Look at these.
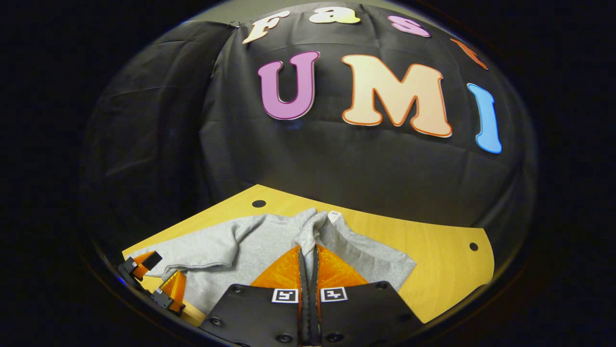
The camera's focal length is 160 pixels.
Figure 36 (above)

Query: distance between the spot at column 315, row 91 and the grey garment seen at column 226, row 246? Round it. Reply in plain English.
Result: The 3D distance between the spot at column 315, row 91 and the grey garment seen at column 226, row 246 comes to 0.60 metres.
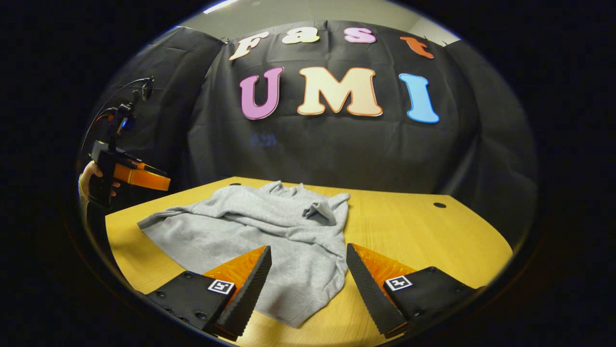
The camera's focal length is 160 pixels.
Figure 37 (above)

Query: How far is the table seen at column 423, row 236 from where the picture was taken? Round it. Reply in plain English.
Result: The camera sees the table seen at column 423, row 236 at a depth of 0.26 metres.
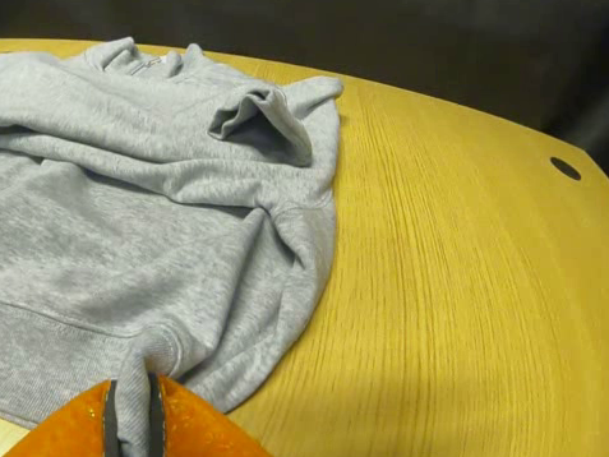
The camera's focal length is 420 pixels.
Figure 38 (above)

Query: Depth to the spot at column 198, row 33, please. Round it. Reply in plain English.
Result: The range from the camera to the spot at column 198, row 33 is 0.58 metres.
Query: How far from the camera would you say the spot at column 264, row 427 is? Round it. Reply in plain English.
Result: The distance from the camera to the spot at column 264, row 427 is 0.15 metres.
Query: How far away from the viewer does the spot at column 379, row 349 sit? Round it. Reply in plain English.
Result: Looking through the camera, the spot at column 379, row 349 is about 0.20 metres away.
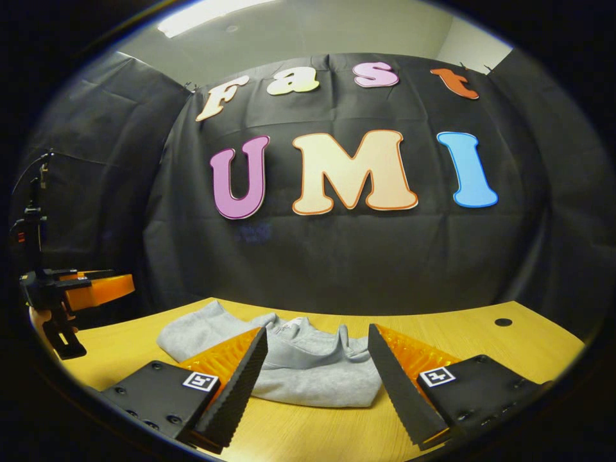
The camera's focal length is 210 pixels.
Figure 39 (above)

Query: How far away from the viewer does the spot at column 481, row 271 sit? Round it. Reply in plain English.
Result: Measured from the camera, the spot at column 481, row 271 is 0.45 metres away.
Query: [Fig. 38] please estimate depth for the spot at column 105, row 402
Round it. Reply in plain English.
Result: From the lens, the spot at column 105, row 402 is about 0.11 metres away.
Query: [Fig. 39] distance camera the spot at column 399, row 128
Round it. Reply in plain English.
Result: The camera's distance to the spot at column 399, row 128 comes out to 0.54 metres.
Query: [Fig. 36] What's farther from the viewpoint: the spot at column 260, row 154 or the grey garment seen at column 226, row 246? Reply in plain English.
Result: When the spot at column 260, row 154 and the grey garment seen at column 226, row 246 are compared by camera distance, the farther is the spot at column 260, row 154.
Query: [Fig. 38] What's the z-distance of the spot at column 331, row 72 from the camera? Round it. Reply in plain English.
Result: From where the picture was taken, the spot at column 331, row 72 is about 0.61 metres away.
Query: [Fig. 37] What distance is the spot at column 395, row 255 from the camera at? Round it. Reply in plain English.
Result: From where the picture was taken, the spot at column 395, row 255 is about 0.21 metres away.
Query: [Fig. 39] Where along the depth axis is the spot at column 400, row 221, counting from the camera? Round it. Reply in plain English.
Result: The distance from the camera to the spot at column 400, row 221 is 0.53 metres.
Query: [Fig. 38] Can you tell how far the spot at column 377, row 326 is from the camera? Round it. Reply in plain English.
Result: The scene depth at the spot at column 377, row 326 is 0.21 metres.
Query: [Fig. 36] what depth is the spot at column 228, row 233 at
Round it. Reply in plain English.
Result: The spot at column 228, row 233 sits 0.38 metres from the camera.
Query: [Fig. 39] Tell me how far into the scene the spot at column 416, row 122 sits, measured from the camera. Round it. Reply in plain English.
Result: The spot at column 416, row 122 has a depth from the camera of 0.52 metres.
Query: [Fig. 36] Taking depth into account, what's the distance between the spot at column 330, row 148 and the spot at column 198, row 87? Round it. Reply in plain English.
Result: distance from the spot at column 330, row 148 to the spot at column 198, row 87 is roughly 0.92 metres
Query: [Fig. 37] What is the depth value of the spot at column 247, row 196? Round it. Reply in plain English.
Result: In camera coordinates, the spot at column 247, row 196 has a depth of 0.36 metres.
